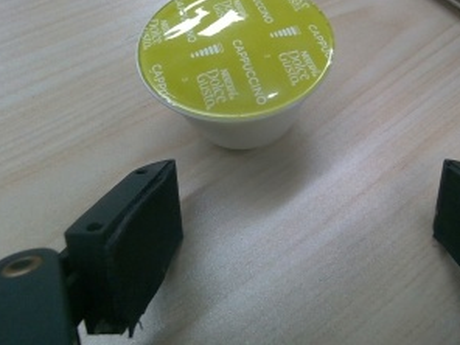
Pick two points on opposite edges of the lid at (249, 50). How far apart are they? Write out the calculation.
Actual size ≈ 5.4 cm
Opposite edges: (137, 50), (333, 50)
Size in pixels = 333 - 137 = 196 px
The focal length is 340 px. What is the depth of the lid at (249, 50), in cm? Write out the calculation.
Depth = focal length * actual size / size in pixels = 340 * 5.4 / 196 = 9.4 cm
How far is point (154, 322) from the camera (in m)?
0.09
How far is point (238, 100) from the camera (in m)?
0.08
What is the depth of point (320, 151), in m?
0.12
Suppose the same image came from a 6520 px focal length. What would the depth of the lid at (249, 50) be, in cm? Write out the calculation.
Depth = focal length * actual size / size in pixels = 6520 * 5.4 / 196 = 179.6 cm
